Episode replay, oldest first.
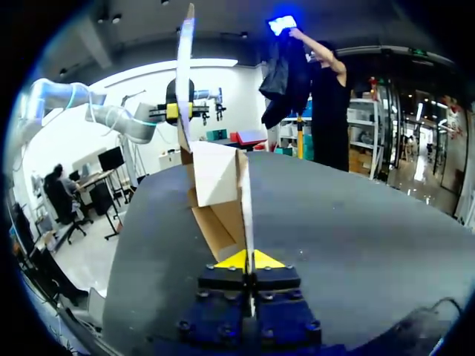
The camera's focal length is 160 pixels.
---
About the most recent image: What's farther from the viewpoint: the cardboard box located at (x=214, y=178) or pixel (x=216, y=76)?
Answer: Pixel (x=216, y=76)
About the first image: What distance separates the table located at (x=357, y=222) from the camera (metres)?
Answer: 0.23 m
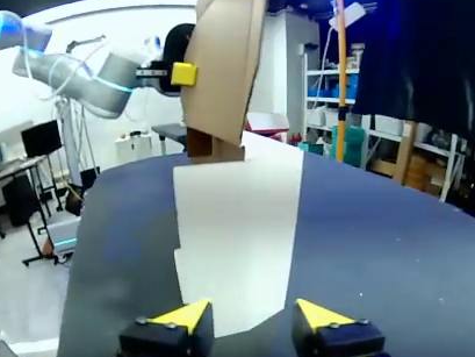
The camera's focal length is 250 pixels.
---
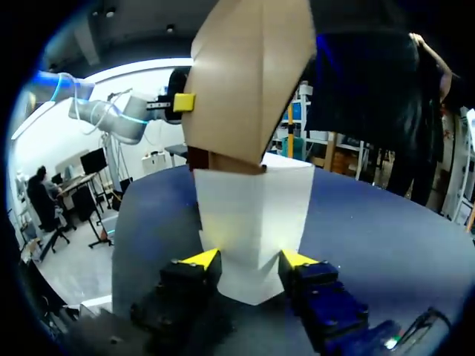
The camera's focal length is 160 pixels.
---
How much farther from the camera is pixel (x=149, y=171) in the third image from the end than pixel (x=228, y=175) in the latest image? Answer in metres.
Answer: 2.47 m
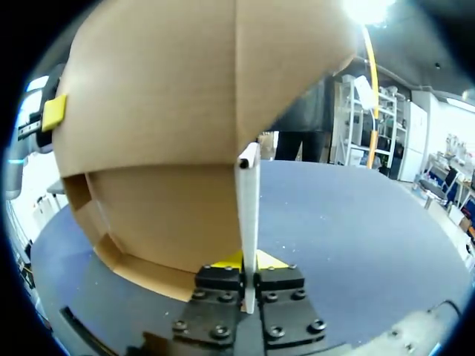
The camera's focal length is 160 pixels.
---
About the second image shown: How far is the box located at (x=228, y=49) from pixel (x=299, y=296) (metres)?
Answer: 0.22 m
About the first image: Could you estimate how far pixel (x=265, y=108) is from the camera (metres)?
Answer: 3.35 m
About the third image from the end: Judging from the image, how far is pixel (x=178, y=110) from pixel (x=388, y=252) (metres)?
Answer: 3.09 m
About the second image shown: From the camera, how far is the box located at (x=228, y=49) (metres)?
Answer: 0.16 m
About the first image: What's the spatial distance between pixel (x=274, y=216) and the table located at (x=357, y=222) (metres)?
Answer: 0.16 m
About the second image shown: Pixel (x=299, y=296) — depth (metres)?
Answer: 0.21 m
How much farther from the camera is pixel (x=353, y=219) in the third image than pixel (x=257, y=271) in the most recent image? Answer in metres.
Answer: 0.18 m
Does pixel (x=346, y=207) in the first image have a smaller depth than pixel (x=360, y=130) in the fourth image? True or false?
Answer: True
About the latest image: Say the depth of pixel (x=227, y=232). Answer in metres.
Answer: 0.11 m
